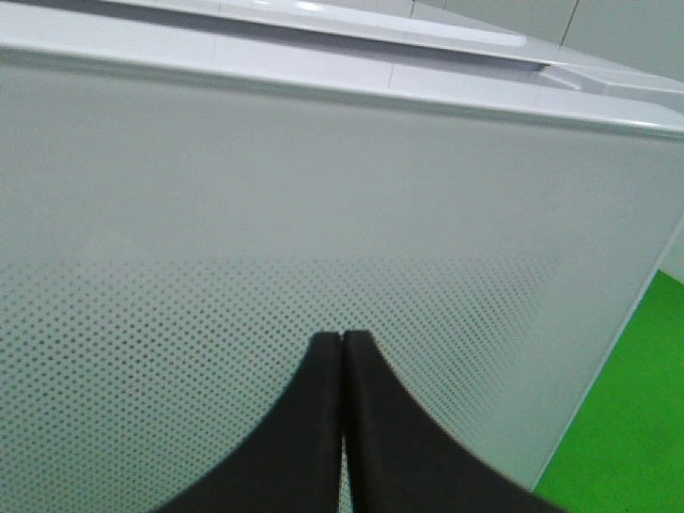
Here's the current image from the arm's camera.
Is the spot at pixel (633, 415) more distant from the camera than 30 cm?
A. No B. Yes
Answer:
B
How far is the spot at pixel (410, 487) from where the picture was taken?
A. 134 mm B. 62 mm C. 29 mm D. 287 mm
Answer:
B
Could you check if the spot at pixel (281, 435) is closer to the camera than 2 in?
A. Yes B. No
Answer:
B
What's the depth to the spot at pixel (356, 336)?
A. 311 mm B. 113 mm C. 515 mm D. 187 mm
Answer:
B
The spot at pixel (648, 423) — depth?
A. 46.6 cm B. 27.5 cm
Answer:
A
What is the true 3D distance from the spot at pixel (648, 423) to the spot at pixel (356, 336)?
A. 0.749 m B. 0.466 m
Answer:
B
